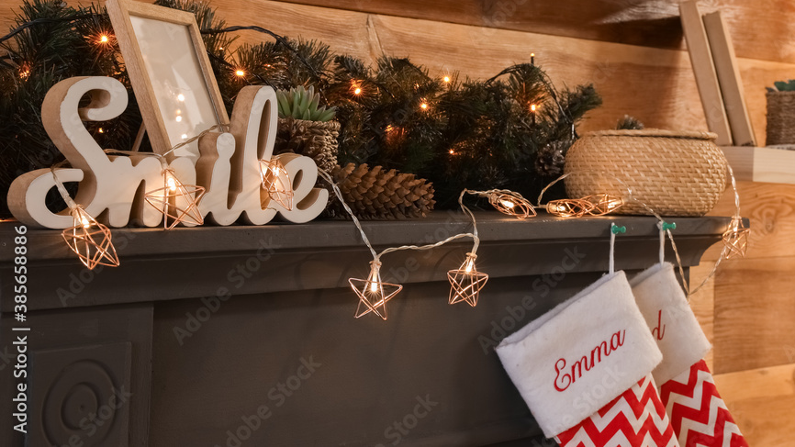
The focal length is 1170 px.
Input: the depth at the copper wire star ornament at (176, 201), in m? Use a full sentence.
Output: The camera is separated from the copper wire star ornament at (176, 201) by 1.33 m.
Input: What's nearer the camera in this picture, the basket lid at (655, 134) or pixel (172, 34)? Use a full sentence.
Output: Of the basket lid at (655, 134) and pixel (172, 34), the one in front from the camera's view is pixel (172, 34).
Input: please estimate depth for the pine cone at (384, 193)
Report lengths in m. Use a full sentence.
Output: The scene depth at the pine cone at (384, 193) is 1.50 m.
